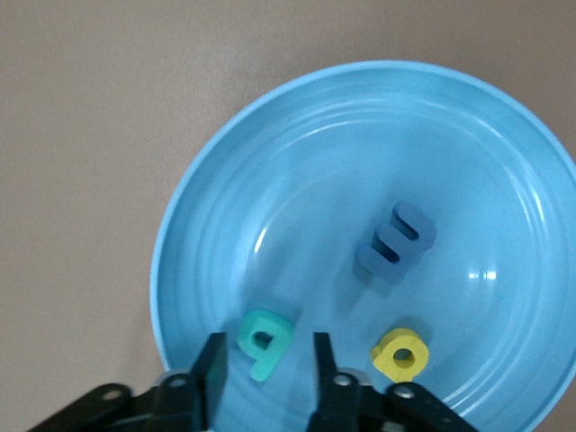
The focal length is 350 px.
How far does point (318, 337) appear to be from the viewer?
15.4cm

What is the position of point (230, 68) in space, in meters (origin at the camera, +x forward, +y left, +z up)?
(0.159, 0.027, 0.069)

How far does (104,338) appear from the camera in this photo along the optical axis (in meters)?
0.174

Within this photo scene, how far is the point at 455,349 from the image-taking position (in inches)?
6.87

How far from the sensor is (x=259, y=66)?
0.524 feet

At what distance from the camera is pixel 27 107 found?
15.8 centimetres

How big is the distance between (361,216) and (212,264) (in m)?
0.073

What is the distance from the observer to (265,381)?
0.173 metres

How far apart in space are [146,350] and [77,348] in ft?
0.112

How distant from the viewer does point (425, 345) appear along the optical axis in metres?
0.170

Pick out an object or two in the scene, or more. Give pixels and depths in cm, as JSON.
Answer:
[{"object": "blue plate", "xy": [297, 163], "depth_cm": 16.0}]

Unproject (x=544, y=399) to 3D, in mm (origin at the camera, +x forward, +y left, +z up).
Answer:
(162, -119, -84)

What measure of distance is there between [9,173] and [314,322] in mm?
161

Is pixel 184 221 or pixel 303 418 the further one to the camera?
pixel 303 418

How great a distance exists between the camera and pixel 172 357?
0.500 ft

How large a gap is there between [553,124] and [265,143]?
14.0cm
